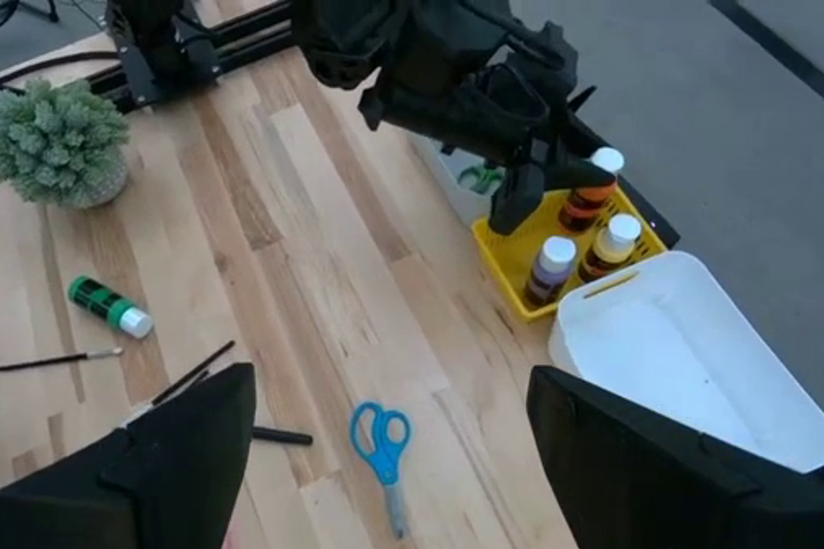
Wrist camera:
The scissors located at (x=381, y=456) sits 40.8 cm from the gripper's fingertips.
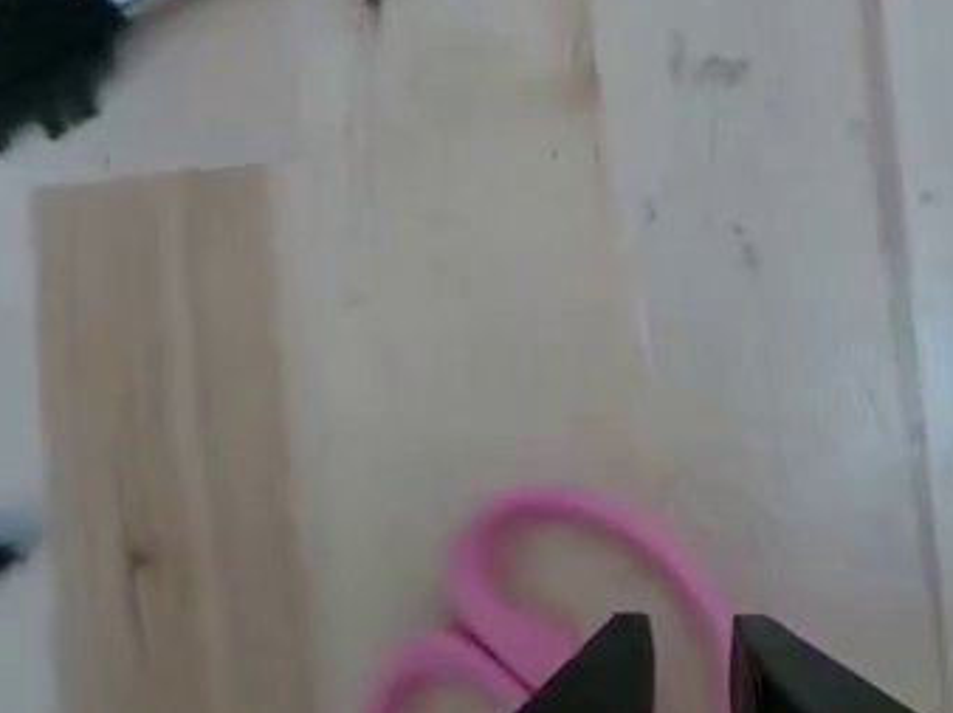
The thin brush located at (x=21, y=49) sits 13.5 cm from the gripper's fingertips.
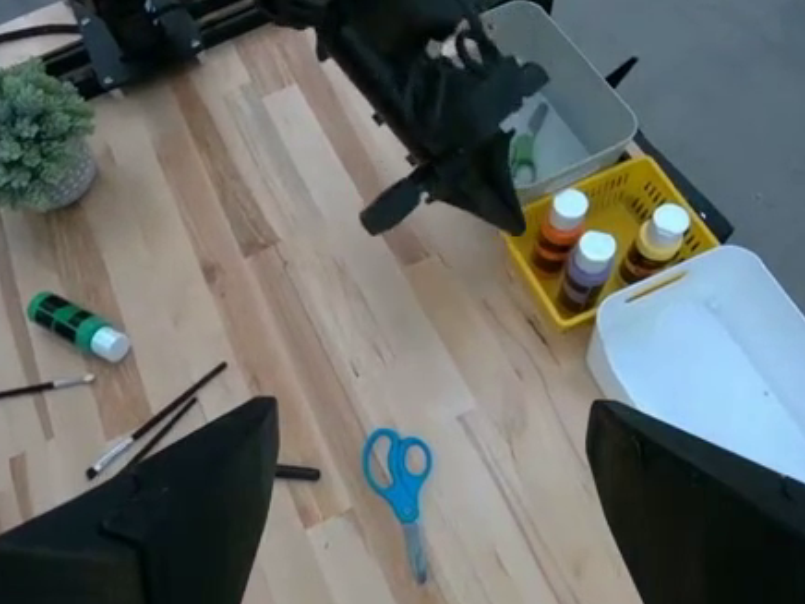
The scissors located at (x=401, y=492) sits 39.7 cm from the gripper's fingertips.
